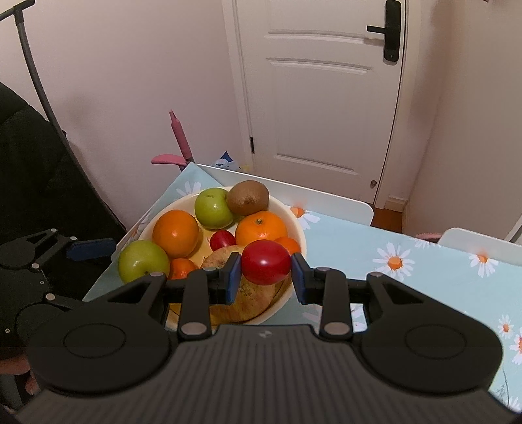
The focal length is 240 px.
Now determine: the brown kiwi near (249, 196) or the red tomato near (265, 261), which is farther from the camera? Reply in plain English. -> I think the brown kiwi.
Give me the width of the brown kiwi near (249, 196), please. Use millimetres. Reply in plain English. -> My estimate is 48 millimeters.
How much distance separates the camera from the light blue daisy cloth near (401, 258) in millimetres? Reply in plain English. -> The camera is 260 millimeters from the light blue daisy cloth near (401, 258).
